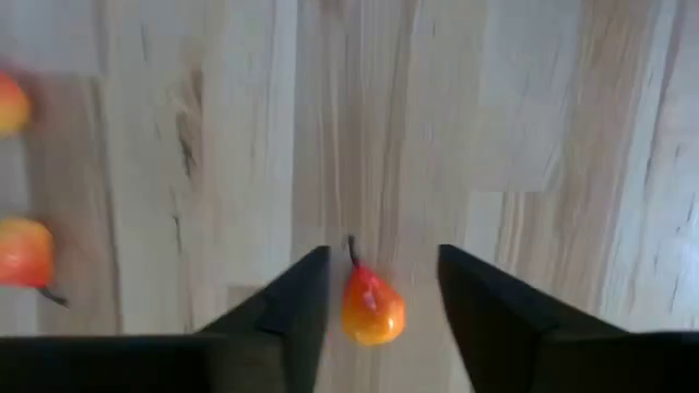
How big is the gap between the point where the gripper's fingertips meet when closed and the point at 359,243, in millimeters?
71

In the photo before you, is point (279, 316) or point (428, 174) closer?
point (279, 316)

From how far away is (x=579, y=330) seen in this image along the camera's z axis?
0.06 meters

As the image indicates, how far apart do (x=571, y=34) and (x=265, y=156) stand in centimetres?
15.7

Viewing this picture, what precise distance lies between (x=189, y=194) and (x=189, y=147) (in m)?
0.02

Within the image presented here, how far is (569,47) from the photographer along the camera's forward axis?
0.17m

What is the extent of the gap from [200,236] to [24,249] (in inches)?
2.96

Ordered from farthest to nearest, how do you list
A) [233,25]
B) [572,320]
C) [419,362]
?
[419,362]
[233,25]
[572,320]

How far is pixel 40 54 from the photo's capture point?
164 mm

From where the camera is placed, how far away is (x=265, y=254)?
0.18 m

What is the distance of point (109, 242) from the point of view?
0.18 meters

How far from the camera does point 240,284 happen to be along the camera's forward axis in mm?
182

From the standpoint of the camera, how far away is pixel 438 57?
167 millimetres

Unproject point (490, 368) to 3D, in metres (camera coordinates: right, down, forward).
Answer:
(0.028, 0.037, 0.075)

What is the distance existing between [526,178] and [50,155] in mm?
234

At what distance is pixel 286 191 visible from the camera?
175 millimetres

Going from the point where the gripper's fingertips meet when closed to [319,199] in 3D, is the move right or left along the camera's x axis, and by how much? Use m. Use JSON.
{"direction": "left", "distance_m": 0.029}

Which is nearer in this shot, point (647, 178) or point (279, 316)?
point (279, 316)

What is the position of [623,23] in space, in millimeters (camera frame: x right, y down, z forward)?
(125, -81, 165)

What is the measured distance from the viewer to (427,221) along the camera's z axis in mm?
178

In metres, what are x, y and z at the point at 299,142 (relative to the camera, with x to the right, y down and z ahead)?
(-0.028, -0.026, 0.172)

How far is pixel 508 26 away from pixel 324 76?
89 mm

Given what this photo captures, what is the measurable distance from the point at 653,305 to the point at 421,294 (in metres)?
0.12

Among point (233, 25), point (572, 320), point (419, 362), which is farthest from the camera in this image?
point (419, 362)

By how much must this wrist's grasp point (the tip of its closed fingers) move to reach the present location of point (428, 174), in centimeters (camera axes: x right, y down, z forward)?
(2.5, -2.9, 6.6)

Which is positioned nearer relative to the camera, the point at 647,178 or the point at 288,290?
the point at 288,290

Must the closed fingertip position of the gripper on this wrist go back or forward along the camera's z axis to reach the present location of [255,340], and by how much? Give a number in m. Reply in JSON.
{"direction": "back", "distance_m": 0.058}
